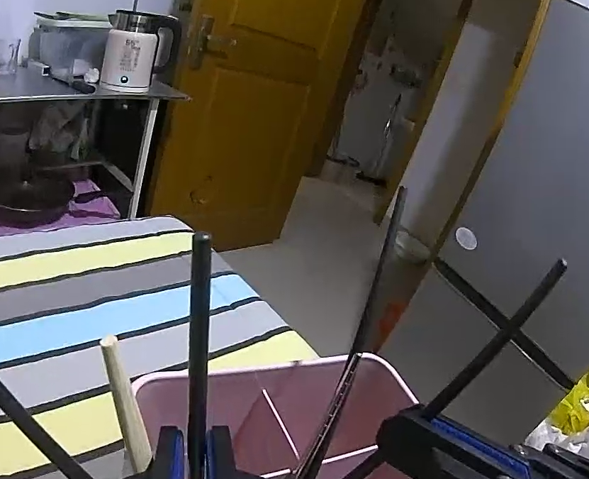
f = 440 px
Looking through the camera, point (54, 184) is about 3.8 ft away.
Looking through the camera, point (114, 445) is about 0.9 ft away.
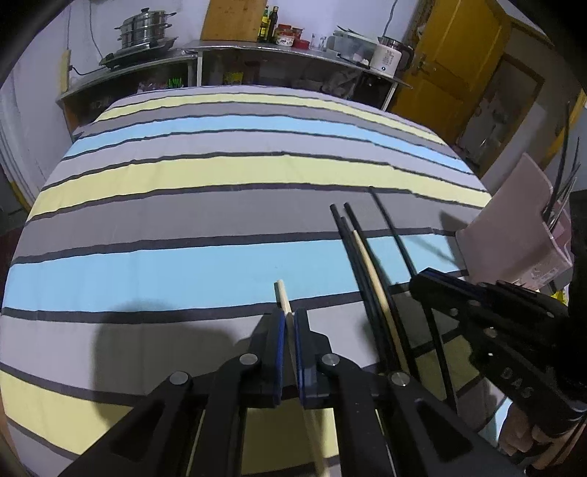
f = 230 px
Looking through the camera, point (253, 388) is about 0.2 ft away.
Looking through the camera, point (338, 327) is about 0.4 ft away.
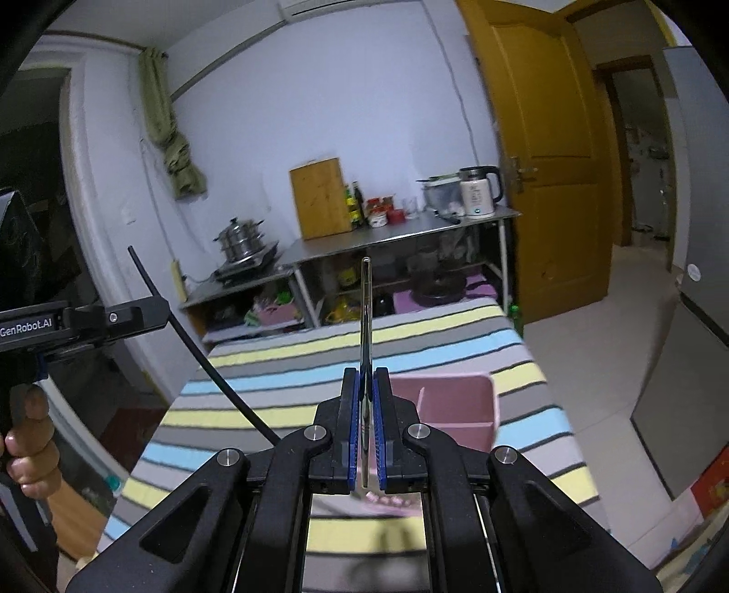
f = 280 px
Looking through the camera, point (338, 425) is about 0.3 ft away.
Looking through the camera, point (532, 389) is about 1.1 ft away.
